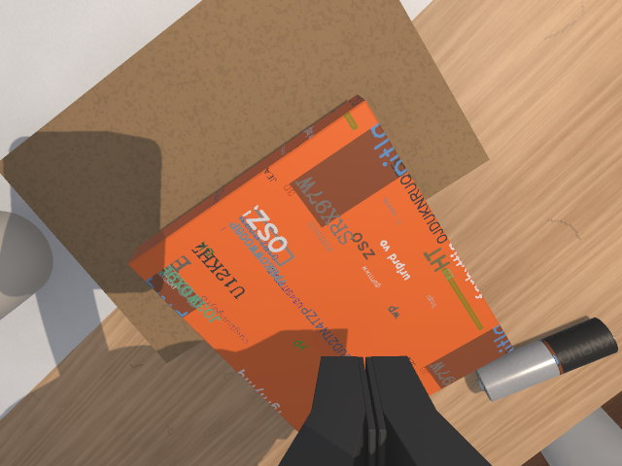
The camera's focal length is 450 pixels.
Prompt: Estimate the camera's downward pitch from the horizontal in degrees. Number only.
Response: 73

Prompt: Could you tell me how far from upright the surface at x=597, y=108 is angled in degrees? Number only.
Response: 90

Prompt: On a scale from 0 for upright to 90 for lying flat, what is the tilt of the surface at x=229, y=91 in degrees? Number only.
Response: 90

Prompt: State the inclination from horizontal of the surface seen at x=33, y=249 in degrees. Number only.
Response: 88

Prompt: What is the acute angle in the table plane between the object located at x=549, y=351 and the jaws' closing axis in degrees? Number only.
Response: 25

